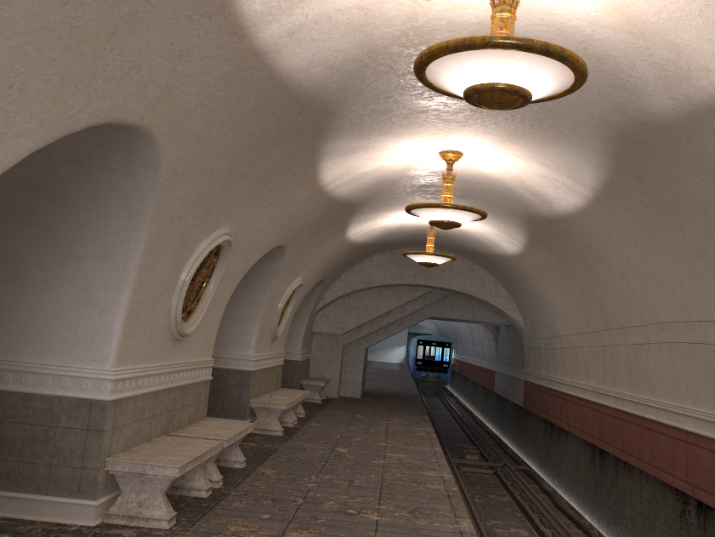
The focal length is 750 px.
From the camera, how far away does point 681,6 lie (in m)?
4.47

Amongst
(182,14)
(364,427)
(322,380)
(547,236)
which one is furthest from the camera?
(322,380)

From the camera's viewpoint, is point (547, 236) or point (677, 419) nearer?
point (677, 419)

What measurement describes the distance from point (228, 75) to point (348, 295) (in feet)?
48.1

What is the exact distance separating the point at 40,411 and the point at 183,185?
2149mm

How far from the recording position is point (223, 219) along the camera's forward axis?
24.8 ft

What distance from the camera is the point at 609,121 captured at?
6.57 meters

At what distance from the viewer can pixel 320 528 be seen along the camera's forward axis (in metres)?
6.56

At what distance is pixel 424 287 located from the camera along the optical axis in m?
19.4

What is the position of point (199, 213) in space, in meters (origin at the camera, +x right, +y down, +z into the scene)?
(-1.42, -0.50, 6.82)

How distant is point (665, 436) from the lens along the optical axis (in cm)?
904

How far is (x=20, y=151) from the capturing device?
12.6ft

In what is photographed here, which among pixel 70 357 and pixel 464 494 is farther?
pixel 464 494

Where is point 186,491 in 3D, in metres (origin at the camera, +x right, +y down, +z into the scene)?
(-1.64, 2.14, 7.36)

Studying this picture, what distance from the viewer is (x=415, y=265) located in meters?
18.7

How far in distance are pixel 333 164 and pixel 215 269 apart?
5.93 feet

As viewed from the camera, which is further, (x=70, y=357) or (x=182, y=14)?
(x=70, y=357)

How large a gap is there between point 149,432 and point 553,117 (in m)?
4.86

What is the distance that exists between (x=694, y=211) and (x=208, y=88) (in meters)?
4.48

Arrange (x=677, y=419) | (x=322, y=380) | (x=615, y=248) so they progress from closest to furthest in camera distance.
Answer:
(x=677, y=419)
(x=615, y=248)
(x=322, y=380)

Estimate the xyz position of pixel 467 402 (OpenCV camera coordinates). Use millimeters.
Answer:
(4998, 6072, 34330)

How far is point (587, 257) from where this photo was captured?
34.9 feet

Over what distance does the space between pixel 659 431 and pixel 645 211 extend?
10.2 ft
